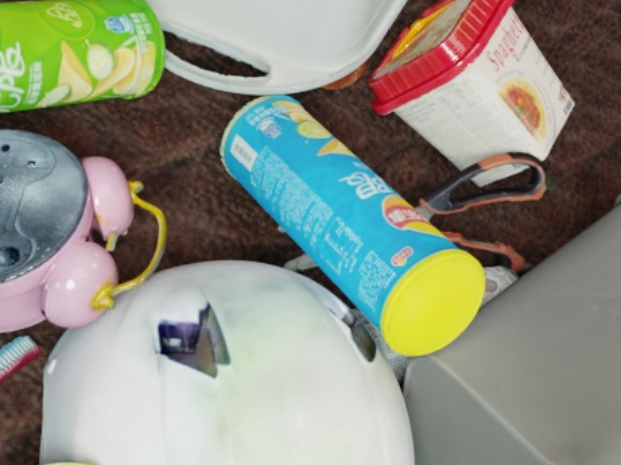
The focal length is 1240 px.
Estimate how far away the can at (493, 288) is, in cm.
86.0
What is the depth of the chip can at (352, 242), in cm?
78.3
